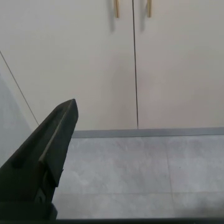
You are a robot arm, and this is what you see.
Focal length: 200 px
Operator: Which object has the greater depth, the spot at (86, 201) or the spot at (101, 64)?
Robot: The spot at (86, 201) is the more distant one.
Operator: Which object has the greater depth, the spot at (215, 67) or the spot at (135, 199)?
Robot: The spot at (135, 199) is the more distant one.
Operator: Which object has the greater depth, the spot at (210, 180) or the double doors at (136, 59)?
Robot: The spot at (210, 180) is the more distant one.
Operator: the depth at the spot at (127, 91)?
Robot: Roughly 74.9 centimetres from the viewpoint.
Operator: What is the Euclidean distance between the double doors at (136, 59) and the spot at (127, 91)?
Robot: I get 13.5 centimetres.
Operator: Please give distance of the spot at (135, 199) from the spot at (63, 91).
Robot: That's roughly 49.6 centimetres.
